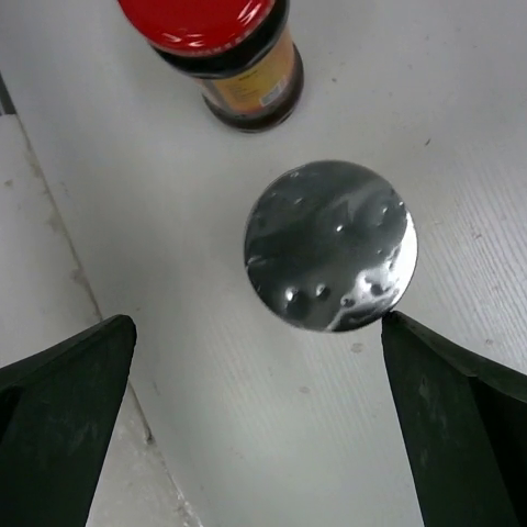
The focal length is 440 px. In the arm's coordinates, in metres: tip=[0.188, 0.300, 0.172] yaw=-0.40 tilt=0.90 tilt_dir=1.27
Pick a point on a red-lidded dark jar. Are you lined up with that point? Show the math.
Red-lidded dark jar: at (221, 44)
Where the gripper would land if lowered vertically: (293, 298)
Gap right in the image ≈ -0.014 m
Gap up in the image ≈ 0.102 m
Image right, in the arm's axes = (cos(yaw), sin(yaw)) = (cos(-0.40), sin(-0.40)) = (0.921, -0.389)
Image up, in the arm's axes = (-sin(yaw), cos(yaw)) = (0.389, 0.921)
Move = gap right · image right + gap up · image up = -0.014 · (0.921, -0.389) + 0.102 · (0.389, 0.921) = (0.027, 0.099) m
Target = tip + move = (0.188, 0.300) + (0.027, 0.099) = (0.215, 0.399) m
Length of the move = √(0.027² + 0.099²) = 0.103 m
Lined up (within 0.02 m)? 0.103 ≥ 0.02, so no
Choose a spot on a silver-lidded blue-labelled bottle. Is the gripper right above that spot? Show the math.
Silver-lidded blue-labelled bottle: at (331, 245)
Where the gripper would land if lowered vertically: (293, 298)
Gap right in the image ≈ 0.025 m
Gap up in the image ≈ 0.025 m
Image right, in the arm's axes = (cos(yaw), sin(yaw)) = (cos(-0.40), sin(-0.40)) = (0.921, -0.389)
Image up, in the arm's axes = (-sin(yaw), cos(yaw)) = (0.389, 0.921)
Move = gap right · image right + gap up · image up = 0.025 · (0.921, -0.389) + 0.025 · (0.389, 0.921) = (0.033, 0.013) m
Target = tip + move = (0.188, 0.300) + (0.033, 0.013) = (0.221, 0.313) m
Length of the move = √(0.033² + 0.013²) = 0.035 m
Lined up (within 0.02 m)? 0.035 ≥ 0.02, so no
